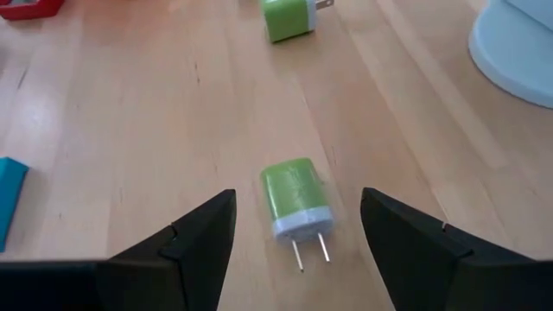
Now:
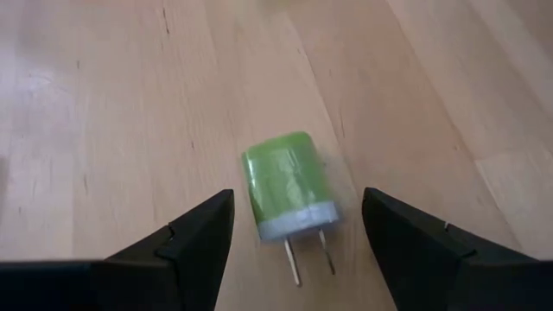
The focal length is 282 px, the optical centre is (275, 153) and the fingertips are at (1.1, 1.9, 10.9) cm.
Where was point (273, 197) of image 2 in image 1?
[281, 204]
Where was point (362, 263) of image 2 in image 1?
[351, 260]
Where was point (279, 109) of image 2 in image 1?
[285, 144]
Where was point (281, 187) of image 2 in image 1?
[288, 197]
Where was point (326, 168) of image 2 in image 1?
[323, 186]
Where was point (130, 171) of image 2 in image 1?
[161, 186]
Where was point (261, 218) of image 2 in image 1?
[274, 218]
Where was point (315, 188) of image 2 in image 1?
[315, 197]
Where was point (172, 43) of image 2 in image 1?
[201, 90]
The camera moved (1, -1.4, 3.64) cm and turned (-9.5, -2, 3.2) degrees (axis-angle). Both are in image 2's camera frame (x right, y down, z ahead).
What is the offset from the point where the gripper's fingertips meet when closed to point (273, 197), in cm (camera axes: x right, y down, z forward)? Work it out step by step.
In image 1: (281, 204)
Lens distortion: small
Without the rotation = (281, 204) rotated by (9.5, 2, -3.2) degrees = (292, 156)
Shift in y = 156 − 197 = -41 px
Pixels from centre = 156 − 153 = 3 px
Depth = (focal length × move down − pixels from centre × move ahead) / shift = (282 × (-1.4) − 3 × 3.64) / (-41) = (-394.8 − 10.92) / (-41) = -405.72 / (-41) = 9.9 cm
Right of the camera = (x − centre x) × depth / focal length = (273 − 275) × 9.9 / 282 = -0.1 cm
Down from the camera = (y − centre y) × depth / focal length = (197 − 153) × 9.9 / 282 = 1.5 cm
Offset = (right, down, depth) − fingertips = (-0.1, 1.5, 9.9) − (1.1, 1.9, 10.9) = (-1.2, -0.4, -1.0) cm
Would the fingertips close on that exact spot? yes
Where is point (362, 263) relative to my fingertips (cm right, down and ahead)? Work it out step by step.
In image 1: (351, 260)
Lens distortion: small
Without the rotation = (351, 260) rotated by (9.5, 2, -3.2) degrees = (362, 206)
Shift in y = 206 − 263 = -57 px
Pixels from centre = 206 − 153 = 53 px
Depth = (focal length × move down − pixels from centre × move ahead) / shift = (282 × (-1.4) − 53 × 3.64) / (-57) = (-394.8 − 192.92) / (-57) = -587.72 / (-57) = 10.3 cm
Right of the camera = (x − centre x) × depth / focal length = (362 − 275) × 10.3 / 282 = 3.2 cm
Down from the camera = (y − centre y) × depth / focal length = (263 − 153) × 10.3 / 282 = 4.0 cm
Offset = (right, down, depth) − fingertips = (3.2, 4.0, 10.3) − (1.1, 1.9, 10.9) = (2.1, 2.1, -0.6) cm
Would the fingertips close on that exact spot? no
